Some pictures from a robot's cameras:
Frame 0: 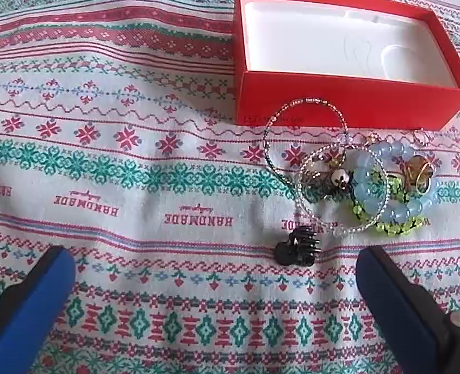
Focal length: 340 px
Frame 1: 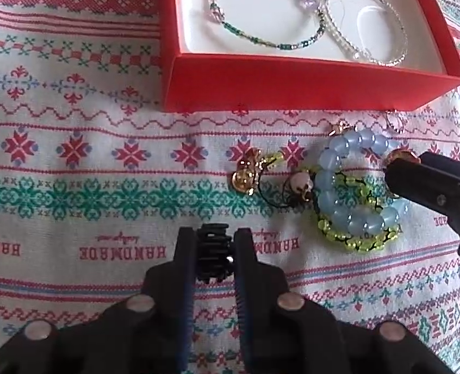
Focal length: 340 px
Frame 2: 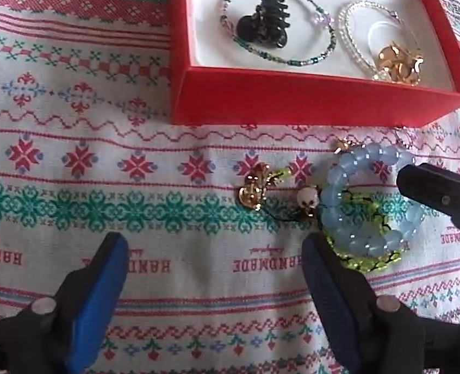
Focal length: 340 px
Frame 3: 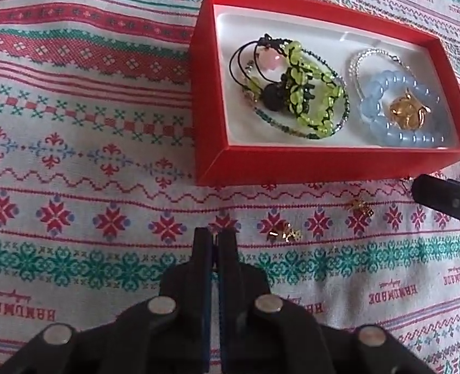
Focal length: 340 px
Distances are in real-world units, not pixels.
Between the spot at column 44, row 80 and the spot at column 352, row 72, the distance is 18 cm.
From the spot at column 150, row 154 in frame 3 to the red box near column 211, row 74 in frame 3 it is 6 cm.
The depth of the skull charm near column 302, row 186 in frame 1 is 17 cm.
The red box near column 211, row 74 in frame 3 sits 15 cm from the camera.
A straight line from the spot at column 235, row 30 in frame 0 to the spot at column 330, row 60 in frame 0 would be 8 cm long.
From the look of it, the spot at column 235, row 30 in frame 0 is 24 cm from the camera.
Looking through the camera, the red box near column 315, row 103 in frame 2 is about 16 cm away.
